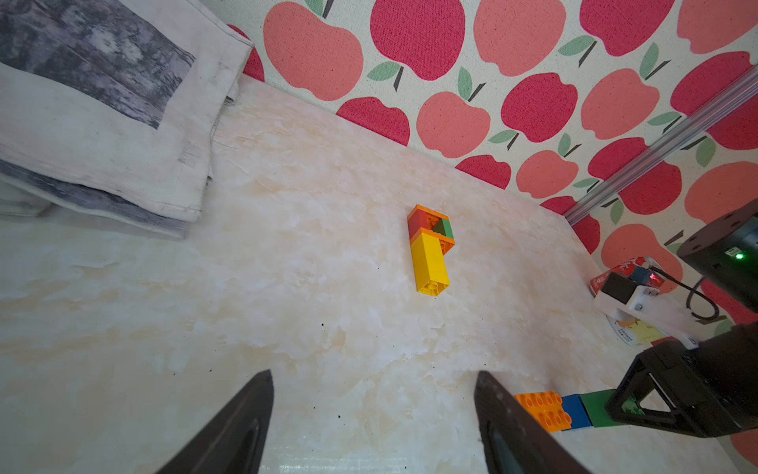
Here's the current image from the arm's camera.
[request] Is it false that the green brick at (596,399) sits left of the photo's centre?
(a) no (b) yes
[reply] b
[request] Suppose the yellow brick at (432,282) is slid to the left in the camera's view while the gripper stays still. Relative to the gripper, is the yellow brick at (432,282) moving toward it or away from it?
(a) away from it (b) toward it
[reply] b
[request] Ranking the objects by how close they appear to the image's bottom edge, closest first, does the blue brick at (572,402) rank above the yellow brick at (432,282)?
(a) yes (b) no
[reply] a
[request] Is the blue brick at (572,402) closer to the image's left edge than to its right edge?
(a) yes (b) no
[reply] b
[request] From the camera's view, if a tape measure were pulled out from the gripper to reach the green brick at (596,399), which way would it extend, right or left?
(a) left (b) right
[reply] b
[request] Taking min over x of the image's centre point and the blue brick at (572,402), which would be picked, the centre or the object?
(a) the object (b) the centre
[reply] b
